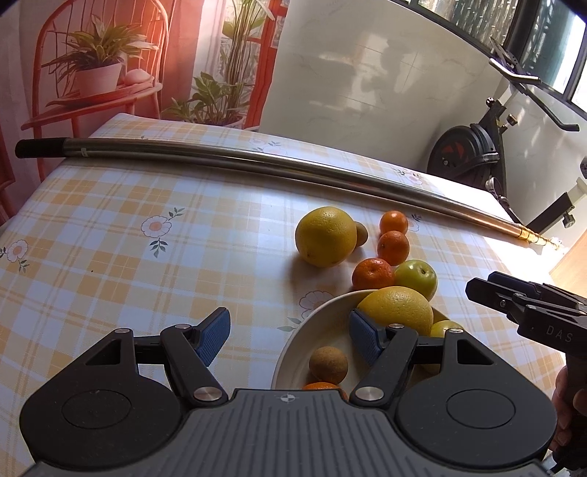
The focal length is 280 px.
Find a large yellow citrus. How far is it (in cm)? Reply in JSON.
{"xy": [327, 230], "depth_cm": 23.3}
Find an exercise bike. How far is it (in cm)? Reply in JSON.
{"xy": [467, 155], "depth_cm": 106.6}
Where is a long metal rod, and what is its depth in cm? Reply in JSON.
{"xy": [141, 149], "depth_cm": 30.9}
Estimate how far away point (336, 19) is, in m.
0.940
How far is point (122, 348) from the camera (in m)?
0.076
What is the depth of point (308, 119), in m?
1.337
